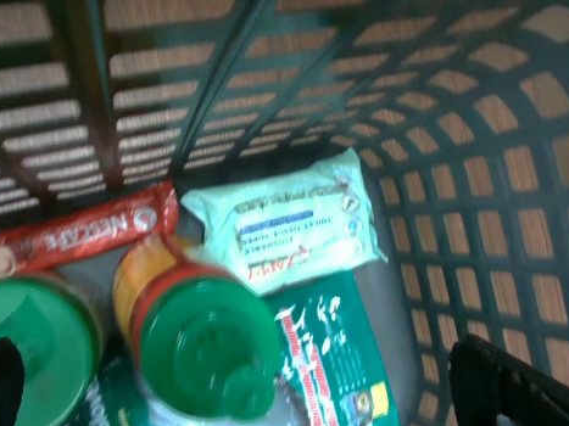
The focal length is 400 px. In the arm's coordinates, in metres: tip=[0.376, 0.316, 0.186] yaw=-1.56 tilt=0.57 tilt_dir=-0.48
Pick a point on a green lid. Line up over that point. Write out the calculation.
Green lid: pixel (211, 341)
Going straight down, the gripper lands at: (207, 323)
Error right in the image ≈ 0.001 m
Error up in the image ≈ -0.006 m
Image right, in the arm's axes = (cos(yaw), sin(yaw)) = (cos(-1.56), sin(-1.56)) = (0.011, -1.000)
Image up, in the arm's axes = (-sin(yaw), cos(yaw)) = (1.000, 0.011)
Move = error right * image right + error up * image up = 0.001 * (0.011, -1.000) + (-0.006) * (1.000, 0.011) = (-0.006, -0.001) m
New position = tip + move = (0.376, 0.316) + (-0.006, -0.001) = (0.370, 0.315) m
Length of the move = sqrt((-0.006)^2 + (-0.001)^2) = 0.006 m
Lined up already (within 0.02 m)? 0.006 < 0.02, so yes
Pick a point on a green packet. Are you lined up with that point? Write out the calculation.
Green packet: pixel (333, 373)
Going straight down, the gripper lands at: (207, 323)
Error right in the image ≈ 0.106 m
Error up in the image ≈ -0.060 m
Image right, in the arm's axes = (cos(yaw), sin(yaw)) = (cos(-1.56), sin(-1.56)) = (0.011, -1.000)
Image up, in the arm's axes = (-sin(yaw), cos(yaw)) = (1.000, 0.011)
Move = error right * image right + error up * image up = 0.106 * (0.011, -1.000) + (-0.060) * (1.000, 0.011) = (-0.059, -0.107) m
New position = tip + move = (0.376, 0.316) + (-0.059, -0.107) = (0.317, 0.209) m
Length of the move = sqrt((-0.059)^2 + (-0.107)^2) = 0.122 m
Lined up (within 0.02 m)? 0.122 >= 0.02, so no
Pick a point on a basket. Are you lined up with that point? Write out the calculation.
Basket: pixel (40, 104)
Going straight down, the gripper lands at: (207, 323)
Error right in the image ≈ -0.049 m
Error up in the image ≈ 0.064 m
Image right, in the arm's axes = (cos(yaw), sin(yaw)) = (cos(-1.56), sin(-1.56)) = (0.011, -1.000)
Image up, in the arm's axes = (-sin(yaw), cos(yaw)) = (1.000, 0.011)
Move = error right * image right + error up * image up = -0.049 * (0.011, -1.000) + 0.064 * (1.000, 0.011) = (0.063, 0.050) m
New position = tip + move = (0.376, 0.316) + (0.063, 0.050) = (0.439, 0.366) m
Length of the move = sqrt(0.063^2 + 0.050^2) = 0.080 m
Lined up (within 0.02 m)? 0.080 >= 0.02, so no
